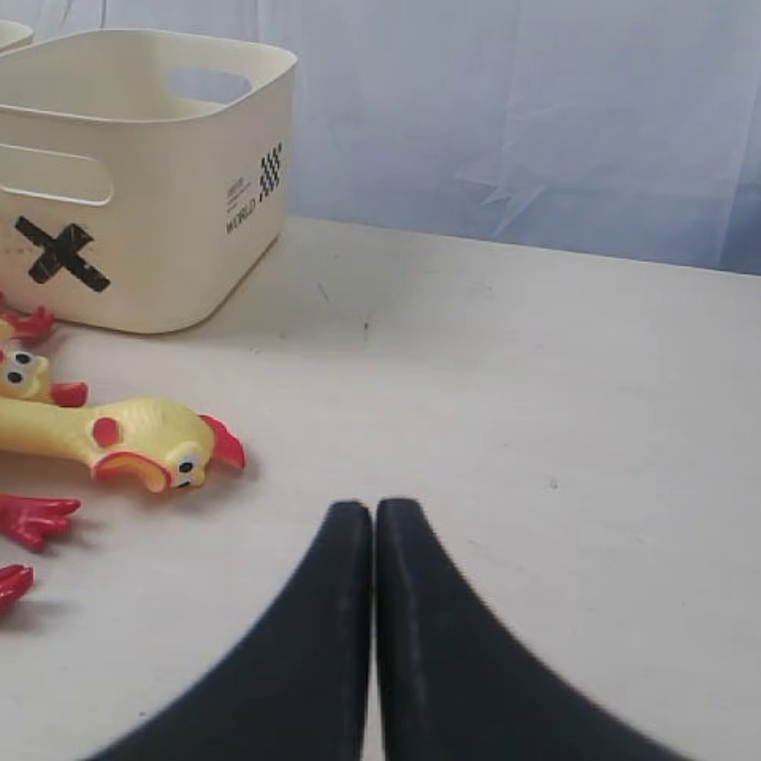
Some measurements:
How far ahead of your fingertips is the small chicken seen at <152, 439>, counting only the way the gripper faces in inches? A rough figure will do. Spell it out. Nine inches.
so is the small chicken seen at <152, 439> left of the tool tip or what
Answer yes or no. Yes.
